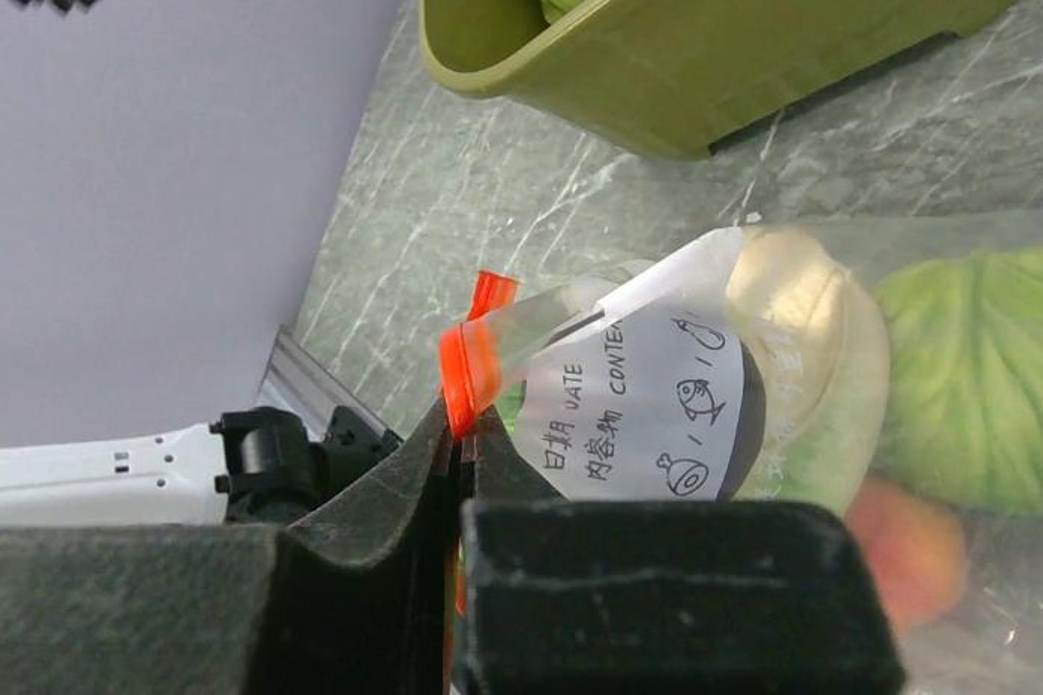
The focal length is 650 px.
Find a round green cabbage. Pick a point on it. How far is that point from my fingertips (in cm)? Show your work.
Where the fingertips would meet: at (465, 413), depth ≈ 14.9 cm
Round green cabbage: at (997, 439), depth ≈ 23.0 cm
Ahead = object depth - fingertip depth = 23.0 - 14.9 = 8.1 cm
Right of the fingertips ≈ 18.7 cm
Down from the fingertips ≈ 2.0 cm
Total distance = √(ahead² + right² + down²) = √(8.1² + 18.7² + 2.0²) = 20.5 cm
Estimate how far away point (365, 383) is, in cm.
64.1
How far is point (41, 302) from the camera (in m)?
0.632
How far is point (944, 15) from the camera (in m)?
0.284
